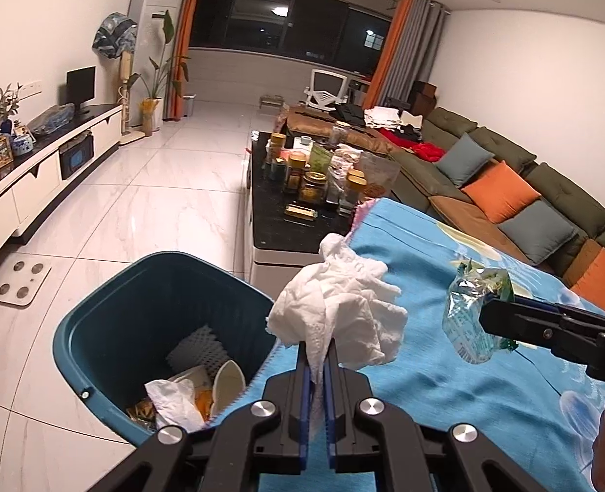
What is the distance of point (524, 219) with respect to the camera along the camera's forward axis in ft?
4.51

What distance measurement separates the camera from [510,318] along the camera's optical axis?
11.4cm

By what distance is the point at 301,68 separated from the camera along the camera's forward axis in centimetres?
401.6

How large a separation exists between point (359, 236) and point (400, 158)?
2.04 m

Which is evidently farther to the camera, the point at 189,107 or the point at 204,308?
the point at 189,107

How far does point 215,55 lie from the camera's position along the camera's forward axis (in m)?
3.65

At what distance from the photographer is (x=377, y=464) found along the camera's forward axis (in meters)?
0.06

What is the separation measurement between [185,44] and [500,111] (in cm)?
322.1

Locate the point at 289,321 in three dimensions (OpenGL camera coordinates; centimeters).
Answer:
(-0.5, -2.8, -10.9)

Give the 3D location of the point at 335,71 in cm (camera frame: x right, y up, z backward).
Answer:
(49.5, 274.5, -408.4)

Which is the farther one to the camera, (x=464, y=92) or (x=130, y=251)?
(x=464, y=92)

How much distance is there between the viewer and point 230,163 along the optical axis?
7.472 ft

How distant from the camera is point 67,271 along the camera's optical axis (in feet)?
3.36

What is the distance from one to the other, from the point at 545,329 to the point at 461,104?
10.462 feet

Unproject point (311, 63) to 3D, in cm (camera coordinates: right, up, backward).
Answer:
(10.7, 281.0, -398.6)

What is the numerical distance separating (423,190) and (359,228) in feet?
5.31

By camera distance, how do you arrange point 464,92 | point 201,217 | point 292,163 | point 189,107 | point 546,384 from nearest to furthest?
point 546,384 < point 292,163 < point 201,217 < point 464,92 < point 189,107

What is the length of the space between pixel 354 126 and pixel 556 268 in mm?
1996

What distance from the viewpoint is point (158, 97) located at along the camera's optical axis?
2.67 metres

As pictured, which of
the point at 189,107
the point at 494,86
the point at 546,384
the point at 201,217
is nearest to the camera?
the point at 546,384

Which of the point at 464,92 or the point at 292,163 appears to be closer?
the point at 292,163

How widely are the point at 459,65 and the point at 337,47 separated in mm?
2067

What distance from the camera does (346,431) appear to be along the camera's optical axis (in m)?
0.06
